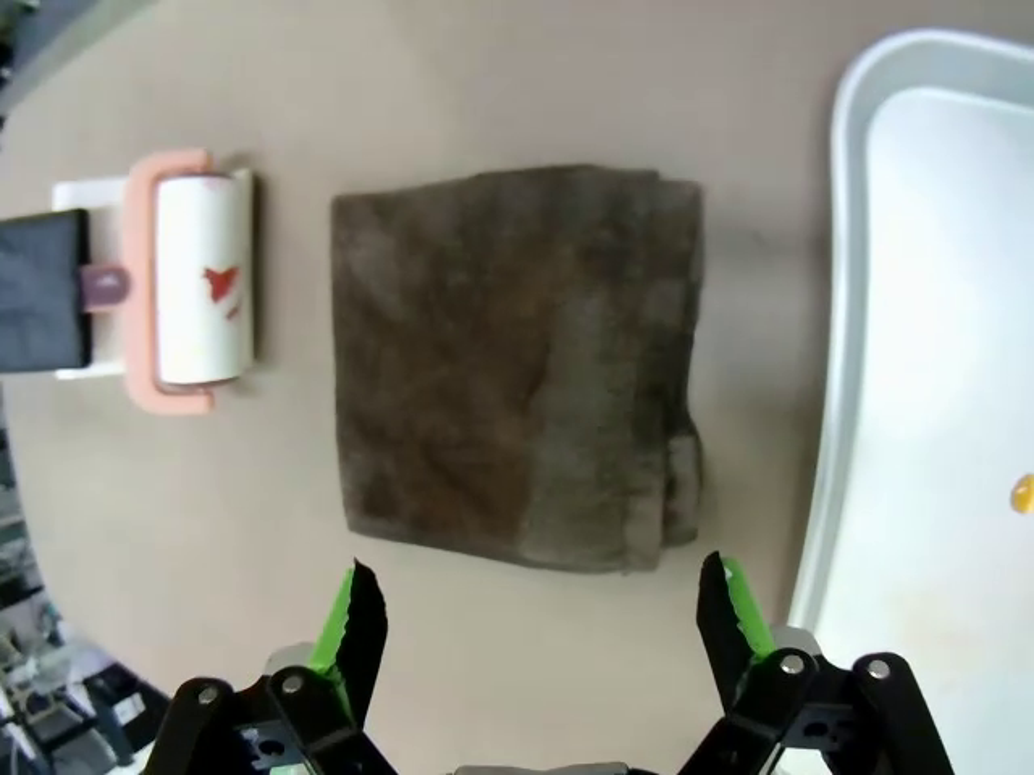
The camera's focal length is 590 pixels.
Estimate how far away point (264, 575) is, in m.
0.34
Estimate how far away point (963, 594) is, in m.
0.19
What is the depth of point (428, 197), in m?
0.24
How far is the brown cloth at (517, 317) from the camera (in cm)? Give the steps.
True size ≈ 16.3 cm
Opposite edges: (515, 172), (521, 563)
Apparent size = sqrt((521 - 515)^2 + (563 - 172)^2) = 391 px
Depth = focal length * true size / apparent size = 590 * 16.3 / 391 = 24.6 cm
